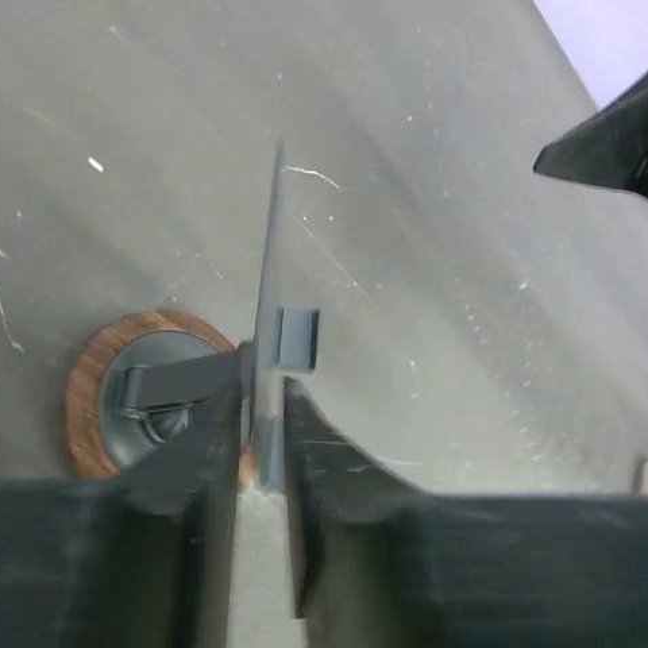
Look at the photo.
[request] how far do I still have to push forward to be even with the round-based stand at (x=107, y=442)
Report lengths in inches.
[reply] 0.7 inches.
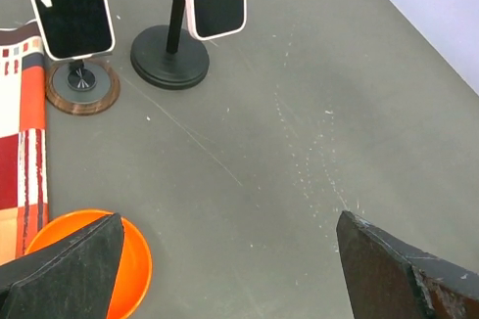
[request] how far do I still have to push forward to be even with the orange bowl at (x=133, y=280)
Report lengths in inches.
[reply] 3.0 inches.
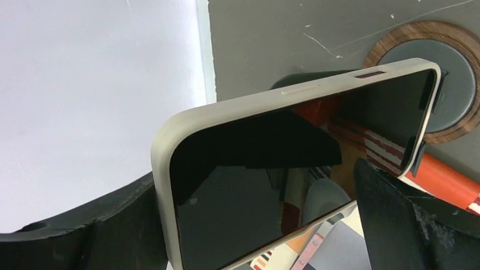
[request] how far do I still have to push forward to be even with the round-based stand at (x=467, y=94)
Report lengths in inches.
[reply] 3.1 inches.
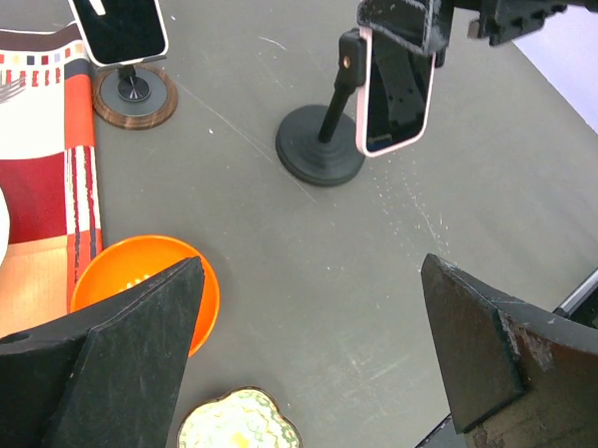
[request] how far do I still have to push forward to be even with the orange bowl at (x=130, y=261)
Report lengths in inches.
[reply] 4.2 inches.
